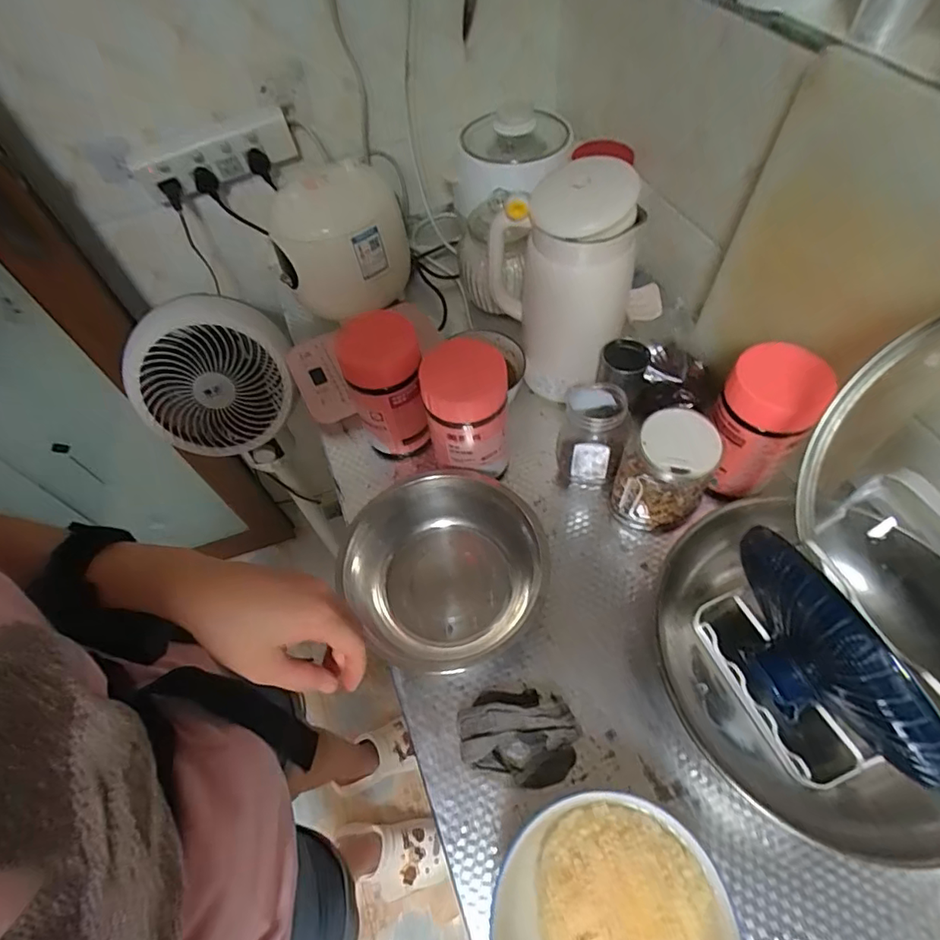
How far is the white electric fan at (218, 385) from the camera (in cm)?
79.5
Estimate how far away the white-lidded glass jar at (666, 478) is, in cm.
59.2
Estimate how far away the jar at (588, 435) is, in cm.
65.1
